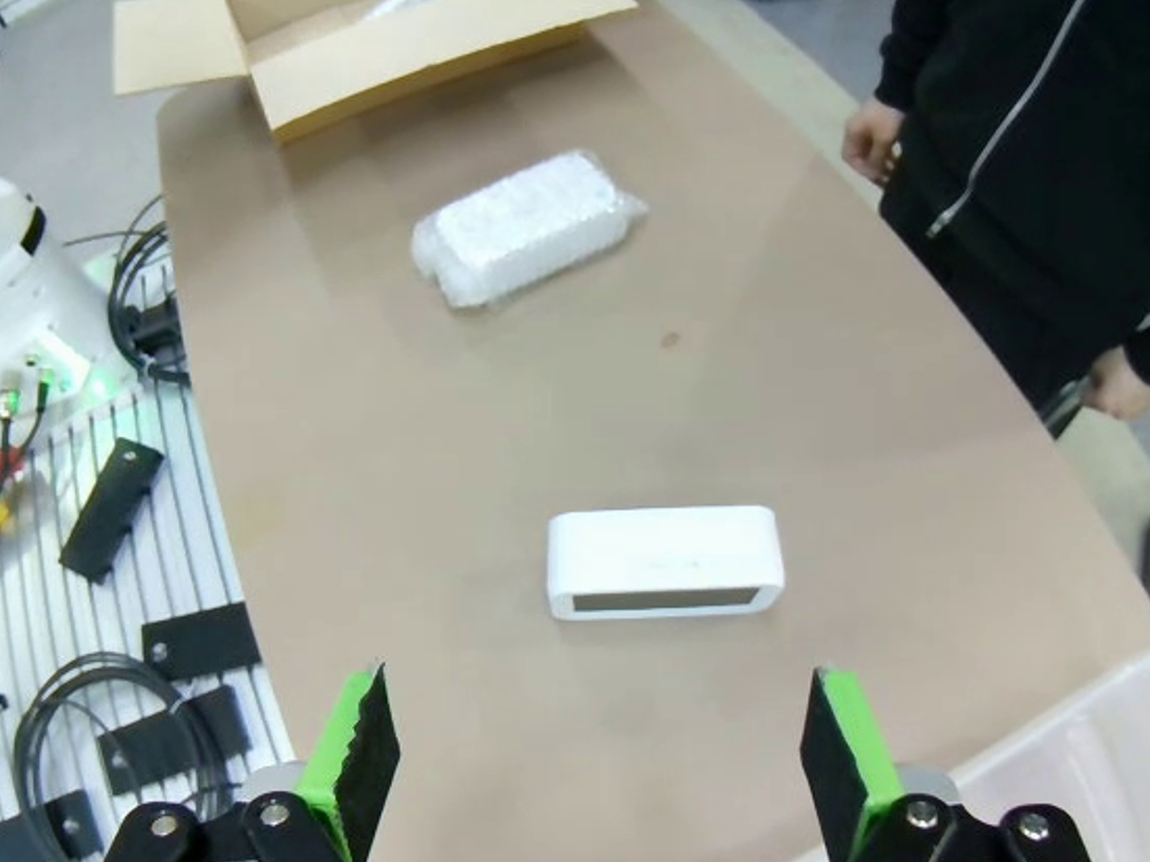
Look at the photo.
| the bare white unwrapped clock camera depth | 41.4 cm |
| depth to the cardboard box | 57.3 cm |
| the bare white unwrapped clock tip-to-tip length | 13.3 cm |
